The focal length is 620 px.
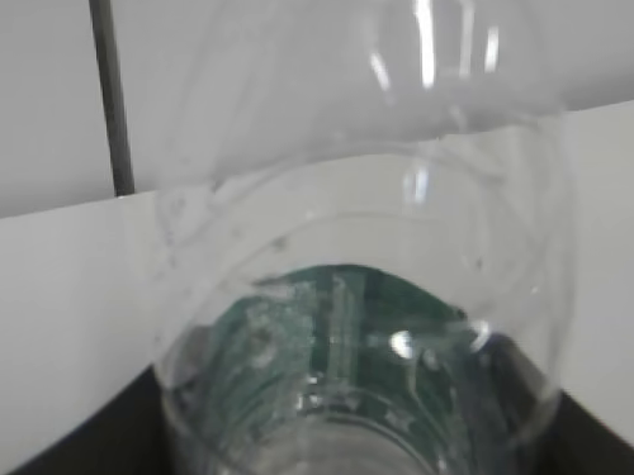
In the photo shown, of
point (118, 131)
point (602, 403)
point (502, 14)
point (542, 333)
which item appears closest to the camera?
point (602, 403)

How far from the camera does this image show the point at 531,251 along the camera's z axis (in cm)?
27.7

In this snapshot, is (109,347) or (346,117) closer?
(109,347)

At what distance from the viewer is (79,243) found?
256 millimetres

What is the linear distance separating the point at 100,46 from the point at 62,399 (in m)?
0.136

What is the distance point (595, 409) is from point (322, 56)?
19.5 centimetres

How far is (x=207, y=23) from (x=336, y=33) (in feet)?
0.224

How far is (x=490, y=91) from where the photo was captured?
1.203 ft

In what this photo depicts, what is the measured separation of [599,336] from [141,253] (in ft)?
0.588

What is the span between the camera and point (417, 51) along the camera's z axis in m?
0.330

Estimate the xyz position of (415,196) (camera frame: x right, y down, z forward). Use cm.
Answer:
(4.9, -2.0, 31.0)

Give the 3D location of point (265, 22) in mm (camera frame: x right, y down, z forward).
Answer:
(-23, -97, 275)

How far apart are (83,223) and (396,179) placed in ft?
0.498

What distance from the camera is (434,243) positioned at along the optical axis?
0.281 metres

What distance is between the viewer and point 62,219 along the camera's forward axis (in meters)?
0.267

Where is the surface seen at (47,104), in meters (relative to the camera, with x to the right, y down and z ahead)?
(-0.109, -0.054, 0.255)

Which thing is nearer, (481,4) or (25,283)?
(25,283)

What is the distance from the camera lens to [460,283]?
0.260 m

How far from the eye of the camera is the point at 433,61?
338mm

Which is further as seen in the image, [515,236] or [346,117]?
[346,117]

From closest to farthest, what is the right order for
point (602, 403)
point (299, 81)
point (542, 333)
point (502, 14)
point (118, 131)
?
1. point (602, 403)
2. point (542, 333)
3. point (118, 131)
4. point (299, 81)
5. point (502, 14)

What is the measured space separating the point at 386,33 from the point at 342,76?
0.105ft

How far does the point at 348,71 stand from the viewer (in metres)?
0.315
